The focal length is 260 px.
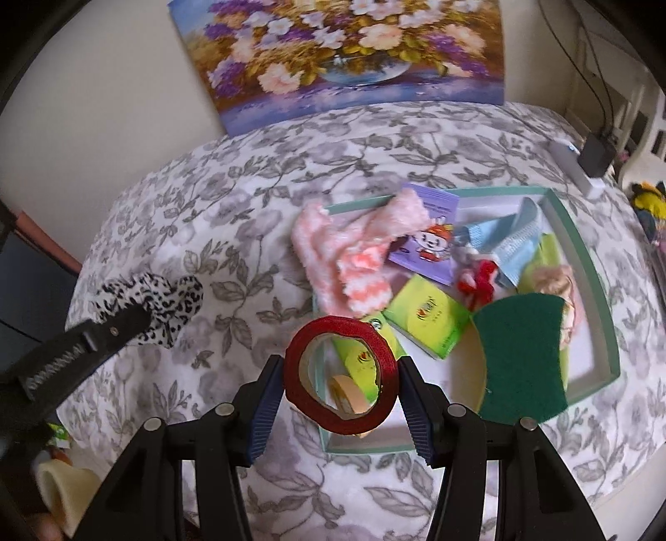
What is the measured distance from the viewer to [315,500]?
172mm

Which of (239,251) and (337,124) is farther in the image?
(337,124)

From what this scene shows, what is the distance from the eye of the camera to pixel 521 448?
0.162 ft

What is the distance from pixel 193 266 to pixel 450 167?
375mm

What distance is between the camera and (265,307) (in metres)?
0.26

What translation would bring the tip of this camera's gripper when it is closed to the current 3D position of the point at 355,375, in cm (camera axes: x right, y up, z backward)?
(1.3, -2.7, -6.1)

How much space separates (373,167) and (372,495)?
0.37m

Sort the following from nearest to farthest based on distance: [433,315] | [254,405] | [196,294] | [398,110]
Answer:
[254,405] < [196,294] < [433,315] < [398,110]

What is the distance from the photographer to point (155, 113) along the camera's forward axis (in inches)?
15.84

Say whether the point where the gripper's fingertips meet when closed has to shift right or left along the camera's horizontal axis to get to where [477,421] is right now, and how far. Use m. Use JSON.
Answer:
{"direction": "right", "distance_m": 0.043}

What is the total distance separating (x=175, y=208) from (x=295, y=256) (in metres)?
0.31

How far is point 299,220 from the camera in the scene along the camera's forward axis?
239 mm

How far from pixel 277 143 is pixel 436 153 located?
0.891 ft

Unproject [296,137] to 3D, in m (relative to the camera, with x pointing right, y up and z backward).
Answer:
(-0.071, 0.276, -0.388)

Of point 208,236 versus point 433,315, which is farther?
point 208,236

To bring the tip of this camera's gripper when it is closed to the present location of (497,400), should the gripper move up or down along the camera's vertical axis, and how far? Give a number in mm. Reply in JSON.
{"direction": "down", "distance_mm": 39}

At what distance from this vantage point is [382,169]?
0.31m

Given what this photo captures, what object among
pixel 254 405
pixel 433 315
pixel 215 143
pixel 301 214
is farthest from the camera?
pixel 215 143

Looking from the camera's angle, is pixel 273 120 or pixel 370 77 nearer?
pixel 370 77

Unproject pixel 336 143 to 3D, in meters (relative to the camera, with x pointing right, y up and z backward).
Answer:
(-0.001, 0.219, -0.331)

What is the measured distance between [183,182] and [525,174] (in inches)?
24.19

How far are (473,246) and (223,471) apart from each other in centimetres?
24.5

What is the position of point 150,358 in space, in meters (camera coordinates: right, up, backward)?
(-0.253, -0.088, -0.271)

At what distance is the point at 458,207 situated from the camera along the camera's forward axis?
25.4cm

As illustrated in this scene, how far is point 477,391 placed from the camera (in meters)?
0.18

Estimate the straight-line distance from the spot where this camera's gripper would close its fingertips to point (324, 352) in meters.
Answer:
0.10

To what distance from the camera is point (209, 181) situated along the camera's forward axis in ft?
1.30
